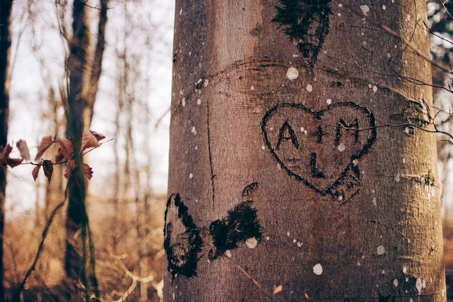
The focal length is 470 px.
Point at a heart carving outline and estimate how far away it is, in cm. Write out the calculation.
Position in the image: (345, 171)
Endpoints: (270, 108), (359, 174)
Span in the image = √((359 - 270)² + (174 - 108)²) = 111 px
True span ≈ 18.3 cm
Distance = focal length · true span / span in the image = 470 · 18.3 / 111 = 77.5 cm
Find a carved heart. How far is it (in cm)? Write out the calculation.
Position in the image: (321, 144)
Endpoints: (262, 123), (360, 157)
Span in the image = √((360 - 262)² + (157 - 123)²) = 104 px
True span ≈ 17.3 cm
Distance = focal length · true span / span in the image = 470 · 17.3 / 104 = 78.2 cm
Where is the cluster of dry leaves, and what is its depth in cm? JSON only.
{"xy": [44, 163], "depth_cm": 102.1}
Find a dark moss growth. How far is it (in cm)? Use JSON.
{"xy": [304, 18], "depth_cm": 82.7}
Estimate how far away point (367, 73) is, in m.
0.82
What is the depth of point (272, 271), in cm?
75.5
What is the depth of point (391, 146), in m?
0.82
